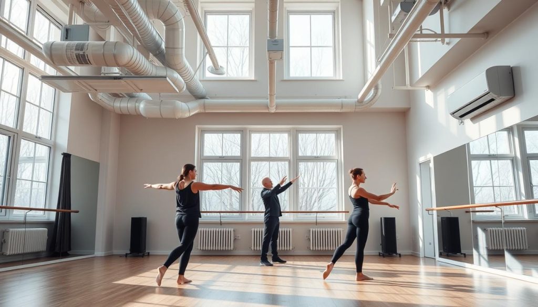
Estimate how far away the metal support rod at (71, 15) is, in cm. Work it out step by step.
Opposite edges: (72, 4), (70, 25)
True span ≈ 27.4 cm
Span in pixels = √((72 − 70)² + (25 − 4)²) = 21 px
Focal length ≈ 420 px
Depth = focal length × true span / span in pixels = 420 × 27.4 / 21 = 548.0 cm
